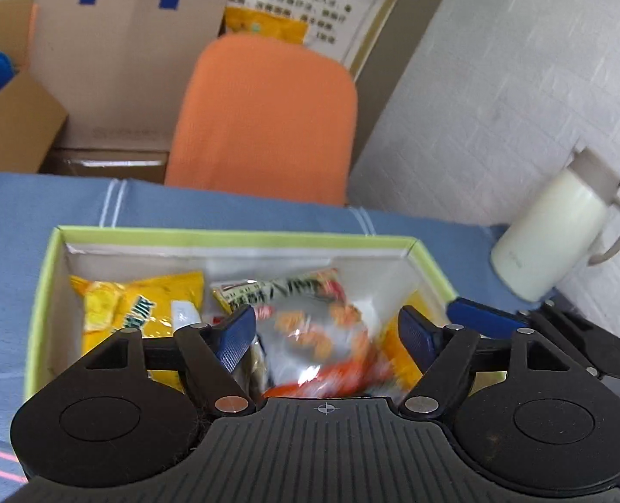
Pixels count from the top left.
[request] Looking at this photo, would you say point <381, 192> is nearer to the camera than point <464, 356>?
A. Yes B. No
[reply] B
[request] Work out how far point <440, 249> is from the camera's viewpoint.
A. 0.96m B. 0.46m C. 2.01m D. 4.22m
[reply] B
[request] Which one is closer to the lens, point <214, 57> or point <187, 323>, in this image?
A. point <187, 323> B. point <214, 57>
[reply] A
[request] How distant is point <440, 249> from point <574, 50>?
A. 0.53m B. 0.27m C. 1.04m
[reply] A
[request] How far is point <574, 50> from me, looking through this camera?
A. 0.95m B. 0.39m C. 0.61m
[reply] B
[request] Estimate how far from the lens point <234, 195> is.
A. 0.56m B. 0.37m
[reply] B
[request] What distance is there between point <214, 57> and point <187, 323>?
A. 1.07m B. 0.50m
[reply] B
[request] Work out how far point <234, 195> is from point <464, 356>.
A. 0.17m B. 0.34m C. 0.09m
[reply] B
